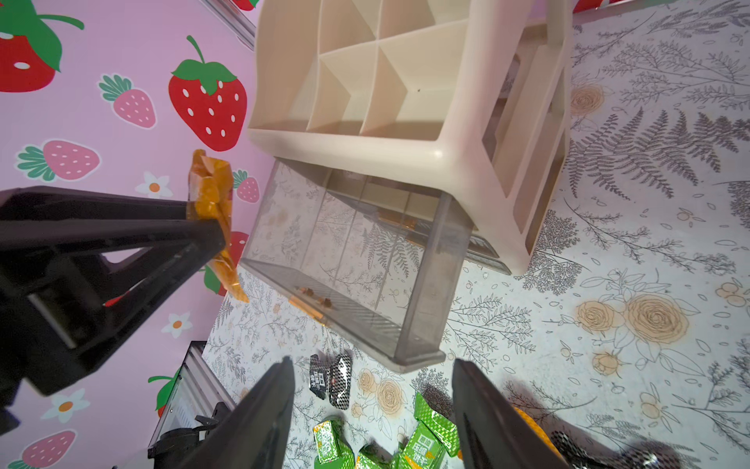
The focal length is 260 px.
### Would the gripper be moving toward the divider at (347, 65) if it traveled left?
Yes.

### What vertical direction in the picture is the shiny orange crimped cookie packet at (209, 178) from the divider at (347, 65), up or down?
Down.

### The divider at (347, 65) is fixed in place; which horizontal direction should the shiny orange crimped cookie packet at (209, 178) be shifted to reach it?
Right.

